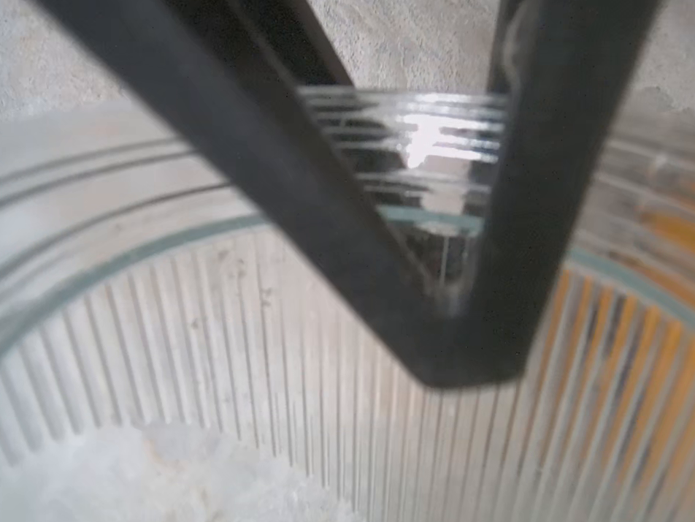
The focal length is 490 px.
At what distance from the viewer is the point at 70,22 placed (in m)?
0.06

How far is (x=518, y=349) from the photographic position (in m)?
0.07

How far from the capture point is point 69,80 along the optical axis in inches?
11.13

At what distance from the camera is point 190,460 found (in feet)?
0.72

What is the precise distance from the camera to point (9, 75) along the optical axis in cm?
28.1

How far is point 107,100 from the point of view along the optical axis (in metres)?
0.28

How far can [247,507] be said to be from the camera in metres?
0.21
